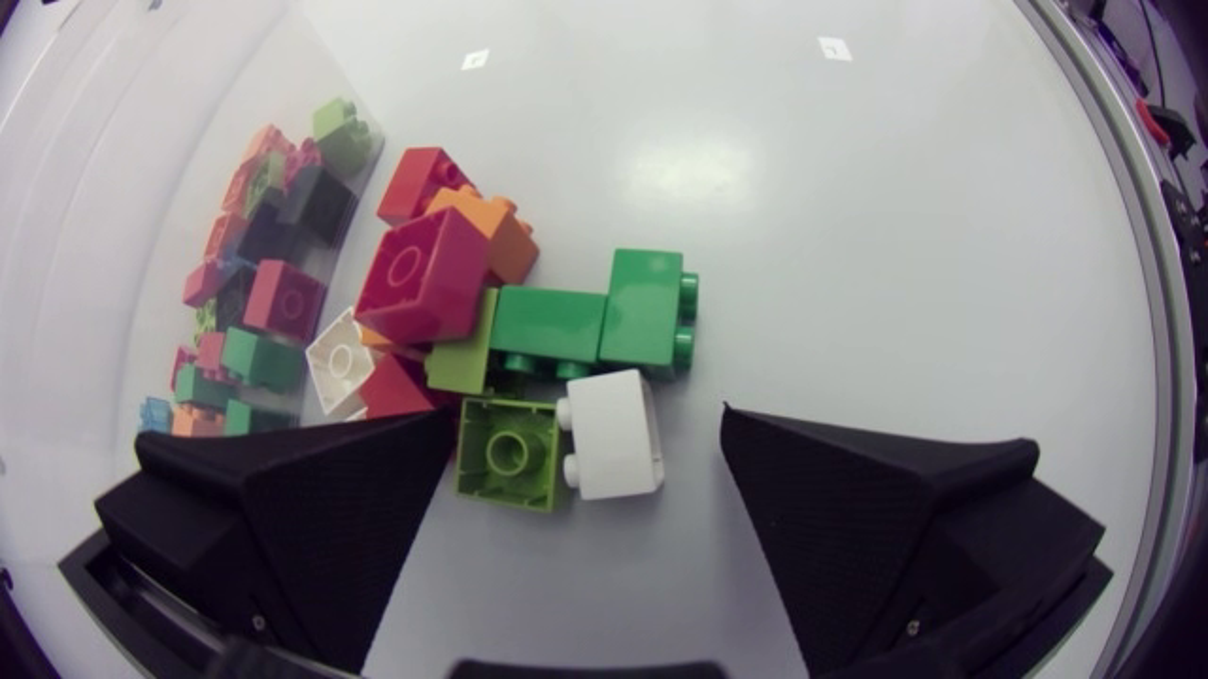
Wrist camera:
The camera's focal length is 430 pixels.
Depth of the lime brick at <512, 453> from the viewer?
A) 34.9 centimeters B) 12.5 centimeters C) 7.5 centimeters D) 20.9 centimeters
Answer:
B) 12.5 centimeters
Quick check: width of the white brick at <614, 434>?
A) 1.1 centimeters B) 2.1 centimeters
Answer:
B) 2.1 centimeters
how long is the white brick at <614, 434>
A) 1.1 centimeters B) 3.1 centimeters C) 0.7 centimeters D) 1.9 centimeters
Answer:
B) 3.1 centimeters
